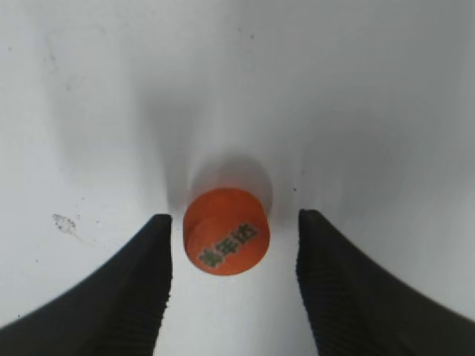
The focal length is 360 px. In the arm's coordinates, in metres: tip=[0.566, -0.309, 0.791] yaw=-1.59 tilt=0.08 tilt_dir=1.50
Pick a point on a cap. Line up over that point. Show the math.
Cap: at (226, 240)
Spot straight below the gripper: (235, 240)
Error right in the image ≈ -0.003 m
Error up in the image ≈ 0.005 m
Image right, in the arm's axes = (cos(yaw), sin(yaw)) = (cos(-1.59), sin(-1.59)) = (-0.019, -1.000)
Image up, in the arm's axes = (-sin(yaw), cos(yaw)) = (1.000, -0.019)
Move = error right × image right + error up × image up = -0.003 × (-0.019, -1.000) + 0.005 × (1.000, -0.019) = (0.005, 0.003) m
New position = tip + move = (0.566, -0.309) + (0.005, 0.003) = (0.571, -0.306) m
Length of the move = √(0.005² + 0.003²) = 0.006 m
Lined up before moving (within 0.02 m)? 0.006 < 0.02, so yes
